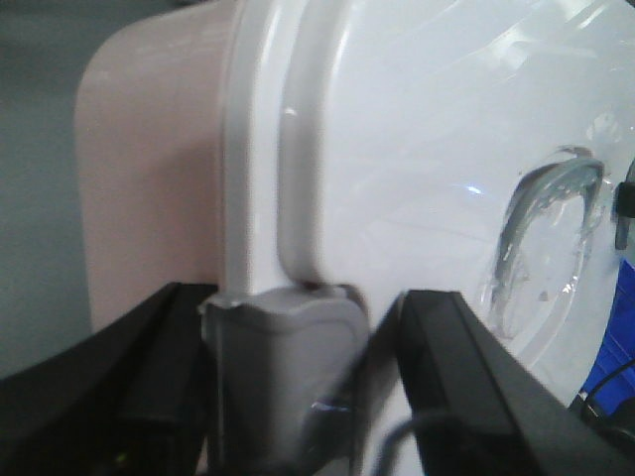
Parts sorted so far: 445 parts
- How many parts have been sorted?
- So far, 445 parts have been sorted.
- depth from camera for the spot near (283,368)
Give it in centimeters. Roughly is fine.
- Around 9 centimeters.
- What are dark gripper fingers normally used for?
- Grasping and holding things
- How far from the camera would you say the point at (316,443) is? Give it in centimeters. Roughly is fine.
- Around 10 centimeters.
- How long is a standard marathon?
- About 42.2 kilometres
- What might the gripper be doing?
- Reaching for or touching a white object
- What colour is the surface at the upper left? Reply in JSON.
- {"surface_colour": "grey"}
